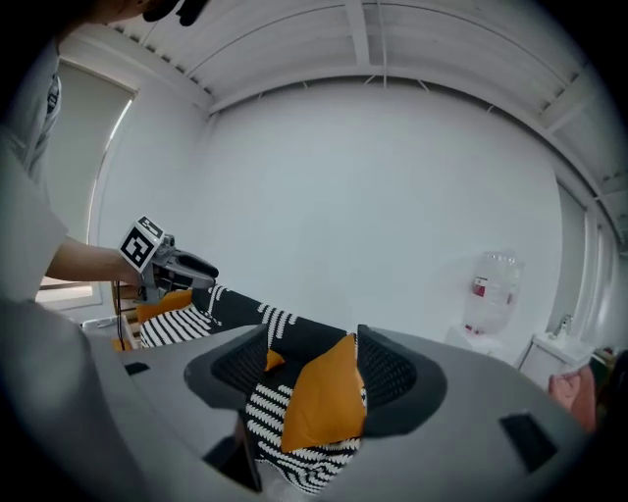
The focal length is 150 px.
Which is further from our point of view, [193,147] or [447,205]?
[193,147]

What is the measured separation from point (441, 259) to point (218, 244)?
5.698 ft

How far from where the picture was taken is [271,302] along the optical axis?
1061 millimetres

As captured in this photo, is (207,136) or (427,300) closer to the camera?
(427,300)

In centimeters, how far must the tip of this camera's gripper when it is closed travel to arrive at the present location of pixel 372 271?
84.4

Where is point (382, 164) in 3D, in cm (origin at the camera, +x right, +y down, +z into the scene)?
(45.3, -59.2, 85.3)

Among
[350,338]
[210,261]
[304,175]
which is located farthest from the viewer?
[210,261]

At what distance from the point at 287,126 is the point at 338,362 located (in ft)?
5.634

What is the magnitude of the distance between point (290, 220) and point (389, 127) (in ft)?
3.308

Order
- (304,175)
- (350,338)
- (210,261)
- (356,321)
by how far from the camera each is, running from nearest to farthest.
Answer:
(350,338) < (356,321) < (304,175) < (210,261)

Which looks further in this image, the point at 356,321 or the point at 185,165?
the point at 185,165

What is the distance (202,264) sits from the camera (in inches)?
11.70

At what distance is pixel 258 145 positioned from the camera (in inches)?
45.31

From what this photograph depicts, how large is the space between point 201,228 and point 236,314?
0.964 metres

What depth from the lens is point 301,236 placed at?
1005 mm

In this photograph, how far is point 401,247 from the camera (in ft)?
2.684

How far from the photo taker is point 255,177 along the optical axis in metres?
1.140

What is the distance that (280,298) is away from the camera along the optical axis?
40.96 inches

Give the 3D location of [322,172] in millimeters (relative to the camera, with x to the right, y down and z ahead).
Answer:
(59, -573, 973)

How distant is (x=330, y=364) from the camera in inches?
23.74

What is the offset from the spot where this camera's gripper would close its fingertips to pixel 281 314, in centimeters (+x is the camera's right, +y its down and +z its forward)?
(-22.4, 37.8, 88.3)

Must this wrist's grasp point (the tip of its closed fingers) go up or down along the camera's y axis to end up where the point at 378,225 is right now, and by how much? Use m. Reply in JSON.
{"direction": "up", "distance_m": 0.219}

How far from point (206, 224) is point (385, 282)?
5.439 feet

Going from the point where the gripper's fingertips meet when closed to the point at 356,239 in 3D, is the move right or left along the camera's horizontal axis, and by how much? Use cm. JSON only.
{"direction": "right", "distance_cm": 27.1}

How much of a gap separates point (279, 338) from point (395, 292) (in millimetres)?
817

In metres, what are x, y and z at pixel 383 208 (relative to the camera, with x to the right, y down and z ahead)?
(0.429, -0.278, 0.854)

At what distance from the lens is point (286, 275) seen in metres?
1.031
